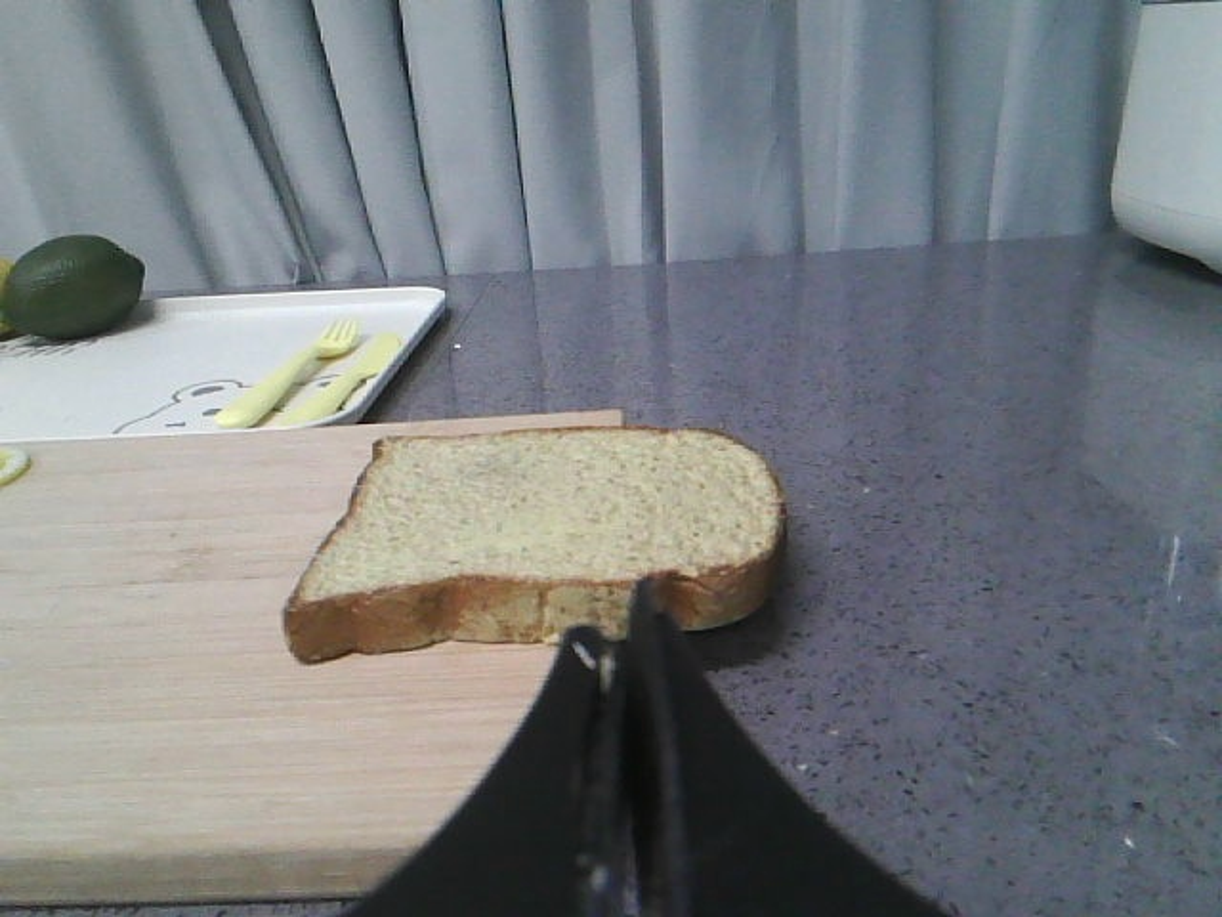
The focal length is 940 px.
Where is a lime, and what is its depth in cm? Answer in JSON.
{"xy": [73, 285], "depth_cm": 61.6}
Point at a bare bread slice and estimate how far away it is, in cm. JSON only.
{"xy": [520, 535], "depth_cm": 28.2}
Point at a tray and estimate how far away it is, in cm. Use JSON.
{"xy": [184, 354], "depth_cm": 59.4}
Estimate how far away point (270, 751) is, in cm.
22.8
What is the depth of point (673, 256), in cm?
76.3
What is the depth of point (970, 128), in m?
0.717
